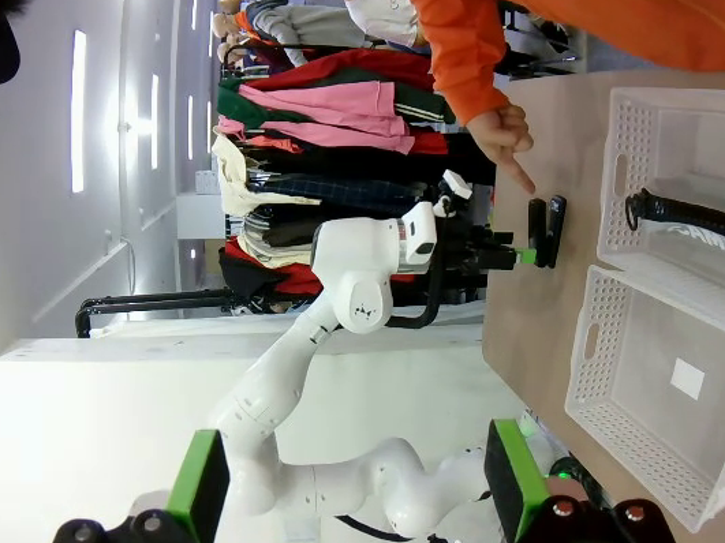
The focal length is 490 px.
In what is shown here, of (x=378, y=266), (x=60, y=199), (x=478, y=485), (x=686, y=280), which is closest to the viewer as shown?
(x=686, y=280)

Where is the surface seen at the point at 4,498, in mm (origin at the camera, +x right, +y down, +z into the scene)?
(-1819, 1139, 1860)

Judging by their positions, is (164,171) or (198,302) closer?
(198,302)

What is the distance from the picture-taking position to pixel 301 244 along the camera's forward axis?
206.2cm

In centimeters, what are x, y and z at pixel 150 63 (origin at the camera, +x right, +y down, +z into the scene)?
(-232.4, -233.3, 484.2)

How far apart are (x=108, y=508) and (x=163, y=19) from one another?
5473mm

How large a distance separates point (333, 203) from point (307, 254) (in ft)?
0.795

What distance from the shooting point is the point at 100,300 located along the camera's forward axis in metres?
2.115

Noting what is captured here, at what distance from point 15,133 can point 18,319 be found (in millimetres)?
945

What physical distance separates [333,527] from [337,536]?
7.1cm

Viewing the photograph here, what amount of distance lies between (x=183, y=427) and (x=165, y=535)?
2055 mm

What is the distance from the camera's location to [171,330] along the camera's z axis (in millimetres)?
2232

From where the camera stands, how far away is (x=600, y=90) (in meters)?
0.634

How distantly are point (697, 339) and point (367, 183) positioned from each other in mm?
1529

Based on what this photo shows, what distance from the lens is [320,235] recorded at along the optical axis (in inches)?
28.35

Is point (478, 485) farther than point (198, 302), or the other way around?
point (198, 302)

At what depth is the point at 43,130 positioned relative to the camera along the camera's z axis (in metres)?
2.336

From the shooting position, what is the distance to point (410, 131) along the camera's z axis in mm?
1882

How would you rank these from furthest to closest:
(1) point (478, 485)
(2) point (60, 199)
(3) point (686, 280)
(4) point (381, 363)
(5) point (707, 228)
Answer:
(2) point (60, 199) → (4) point (381, 363) → (1) point (478, 485) → (3) point (686, 280) → (5) point (707, 228)

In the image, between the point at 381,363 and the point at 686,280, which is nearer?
the point at 686,280

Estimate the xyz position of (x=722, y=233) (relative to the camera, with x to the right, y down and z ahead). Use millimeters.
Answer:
(320, -37, 359)

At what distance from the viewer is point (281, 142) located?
1822mm

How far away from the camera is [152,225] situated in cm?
506.8
